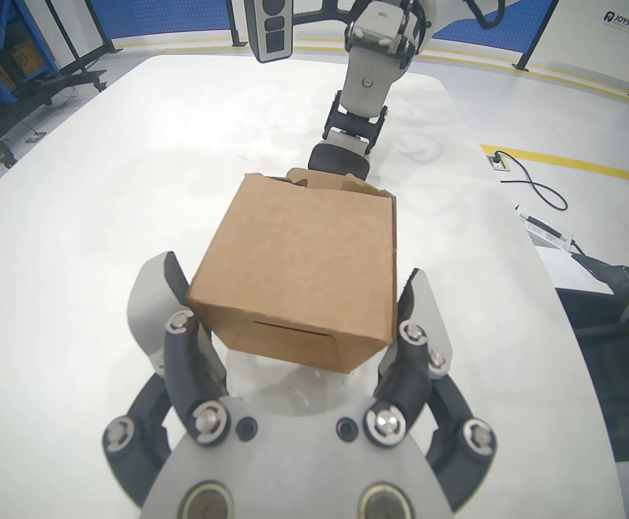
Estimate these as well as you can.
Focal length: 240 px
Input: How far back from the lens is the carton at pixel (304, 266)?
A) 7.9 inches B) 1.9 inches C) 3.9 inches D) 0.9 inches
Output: C
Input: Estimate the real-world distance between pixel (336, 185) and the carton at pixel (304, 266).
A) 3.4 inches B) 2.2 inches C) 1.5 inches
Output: B
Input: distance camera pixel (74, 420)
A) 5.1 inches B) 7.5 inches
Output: A
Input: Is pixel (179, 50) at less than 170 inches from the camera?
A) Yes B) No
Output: A
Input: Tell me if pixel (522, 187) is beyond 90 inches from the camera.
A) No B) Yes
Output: A
